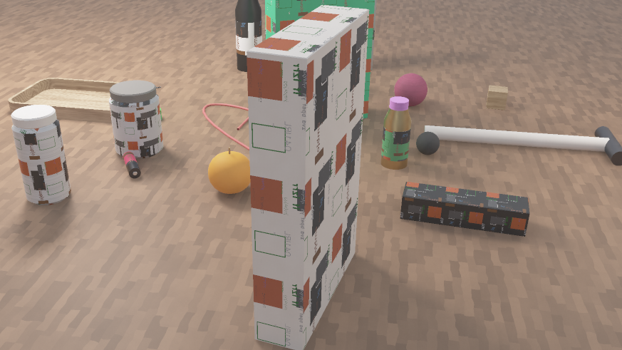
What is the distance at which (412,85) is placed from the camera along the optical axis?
126.1 cm

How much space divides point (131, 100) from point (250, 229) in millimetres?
313

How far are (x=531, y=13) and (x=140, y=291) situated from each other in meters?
1.76

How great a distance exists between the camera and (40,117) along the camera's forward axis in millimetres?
864

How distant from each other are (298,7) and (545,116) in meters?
0.55

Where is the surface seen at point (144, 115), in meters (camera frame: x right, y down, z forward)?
(-0.269, -0.095, 1.028)

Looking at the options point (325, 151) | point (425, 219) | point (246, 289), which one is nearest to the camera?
point (325, 151)

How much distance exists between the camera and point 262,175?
58.3 centimetres

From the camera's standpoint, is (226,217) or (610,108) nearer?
(226,217)

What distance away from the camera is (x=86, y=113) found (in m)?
1.20

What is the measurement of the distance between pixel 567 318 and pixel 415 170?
1.262 ft

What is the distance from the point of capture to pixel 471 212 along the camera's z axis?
0.87 m

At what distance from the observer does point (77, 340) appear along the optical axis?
671mm

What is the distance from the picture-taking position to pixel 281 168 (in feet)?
1.88

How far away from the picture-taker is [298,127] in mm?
549

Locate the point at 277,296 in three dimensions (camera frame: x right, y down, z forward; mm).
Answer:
(-34, 122, 640)

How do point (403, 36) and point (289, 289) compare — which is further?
point (403, 36)
